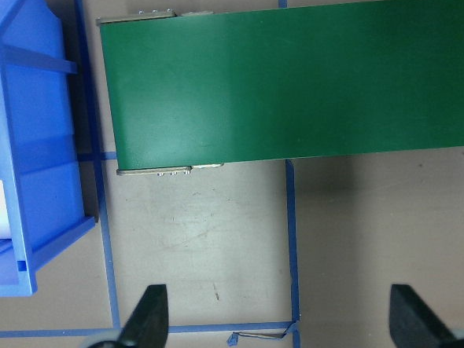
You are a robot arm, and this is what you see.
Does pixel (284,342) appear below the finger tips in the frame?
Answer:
yes
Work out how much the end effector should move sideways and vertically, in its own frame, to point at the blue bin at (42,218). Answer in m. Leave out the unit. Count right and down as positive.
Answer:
[-0.230, 0.026]
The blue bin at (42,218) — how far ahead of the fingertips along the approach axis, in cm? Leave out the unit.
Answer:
20.9
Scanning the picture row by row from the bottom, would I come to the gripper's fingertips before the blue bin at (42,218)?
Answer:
yes
